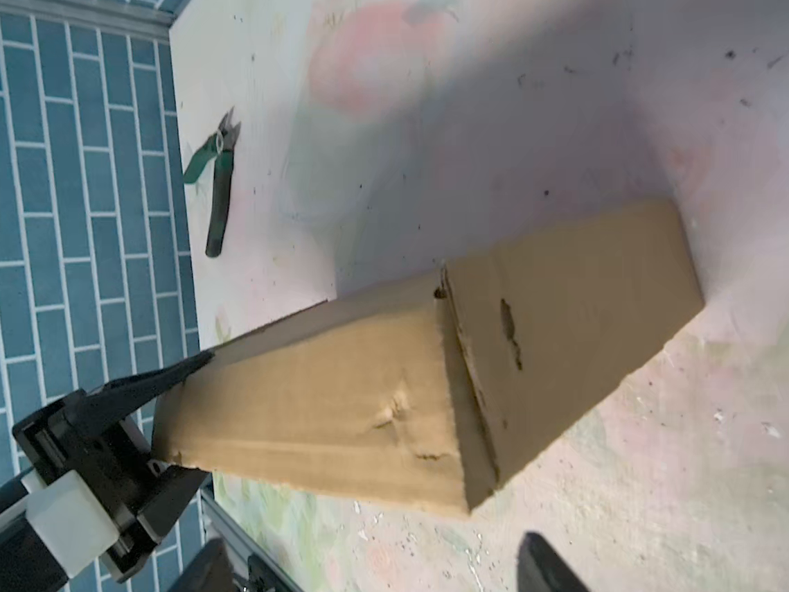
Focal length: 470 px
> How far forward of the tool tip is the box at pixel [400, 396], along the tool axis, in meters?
0.034 meters in the pointing direction.
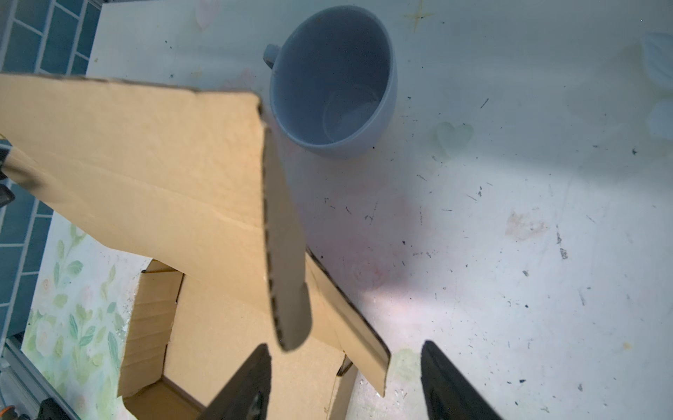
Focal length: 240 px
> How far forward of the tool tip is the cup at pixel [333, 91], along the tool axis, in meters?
0.245 meters in the pointing direction.
